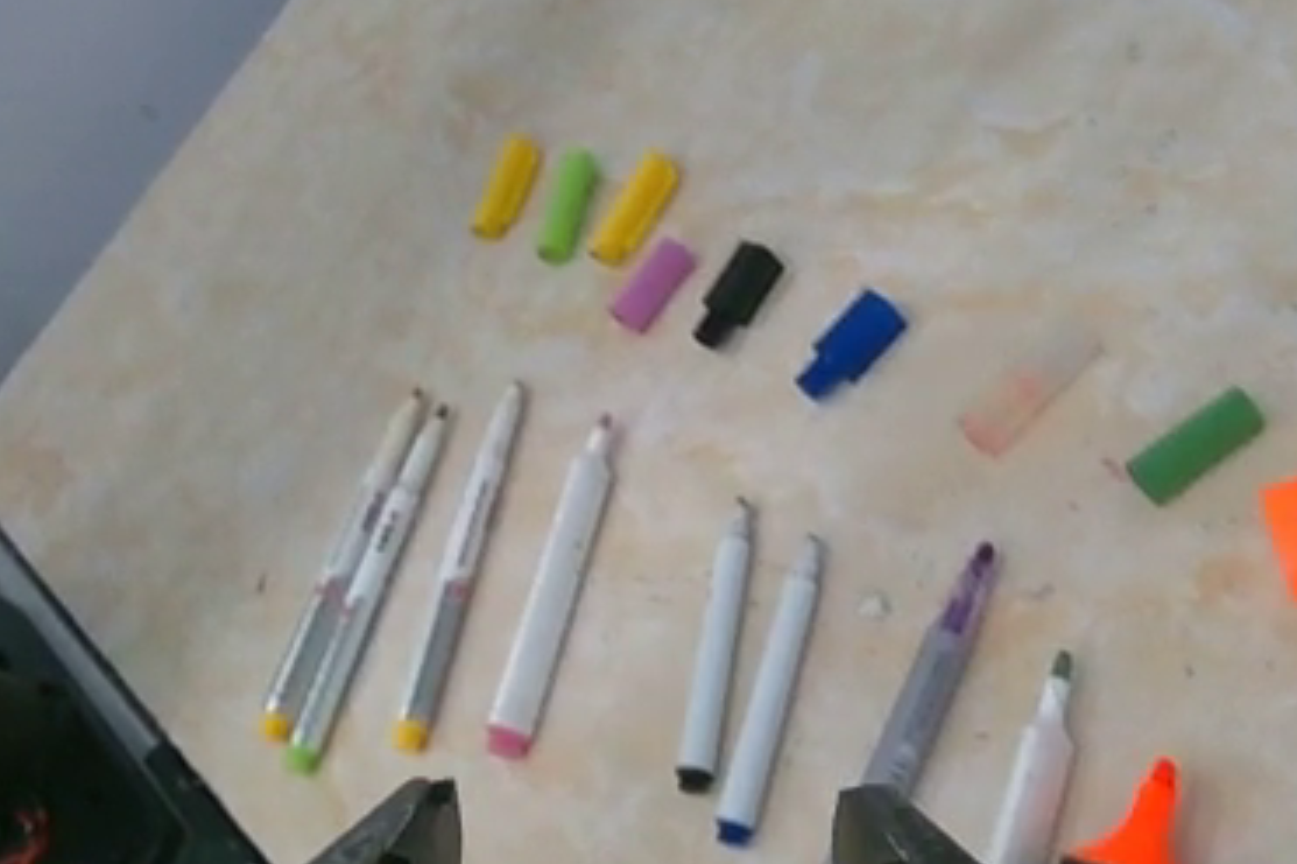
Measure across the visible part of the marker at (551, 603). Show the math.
True size ≈ 11.0 cm
Edge pixels: (502, 757), (611, 417)
Size in the image = √((611 - 502)² + (757 - 417)²) = 357 px
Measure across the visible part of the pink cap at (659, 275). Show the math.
True size ≈ 3.1 cm
Edge pixels: (622, 325), (682, 247)
Size in the image = √((682 - 622)² + (325 - 247)²) = 98 px
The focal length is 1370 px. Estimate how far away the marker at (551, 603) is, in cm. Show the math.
Depth = focal length × true size / size in the image = 1370 × 11.0 / 357 = 42.2 cm
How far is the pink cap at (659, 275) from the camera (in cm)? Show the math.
Depth = focal length × true size / size in the image = 1370 × 3.1 / 98 = 43.3 cm
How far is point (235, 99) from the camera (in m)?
0.677
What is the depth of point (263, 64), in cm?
67.7
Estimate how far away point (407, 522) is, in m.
0.458
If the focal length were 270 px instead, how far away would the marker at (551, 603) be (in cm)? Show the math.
Depth = focal length × true size / size in the image = 270 × 11.0 / 357 = 8.3 cm
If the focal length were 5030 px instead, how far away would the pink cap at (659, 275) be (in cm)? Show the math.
Depth = focal length × true size / size in the image = 5030 × 3.1 / 98 = 159.1 cm
